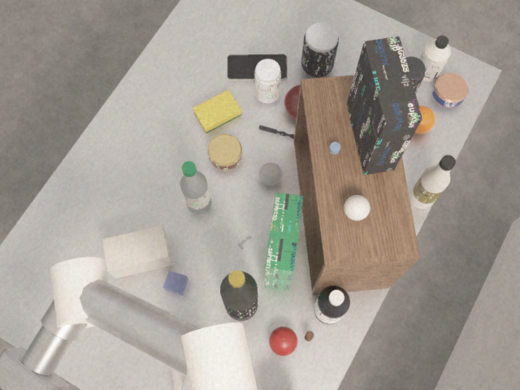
* **the bottle seen at (432, 183) camera range (centimeters):** 137
* **3D distance between pixel (314, 214) and the ball seen at (270, 174) (centimeters):** 14
* **the sponge seen at (217, 110) distance from viewpoint (centimeters):** 157
* **camera proximity the jar seen at (267, 81) vs pixel (248, 379):** pixel (248, 379)
* **the ball seen at (270, 174) range from camera (centimeters):** 149
* **closest between pixel (372, 115) and pixel (252, 323):** pixel (372, 115)
* **pixel (314, 214) z-depth (centimeters):** 150
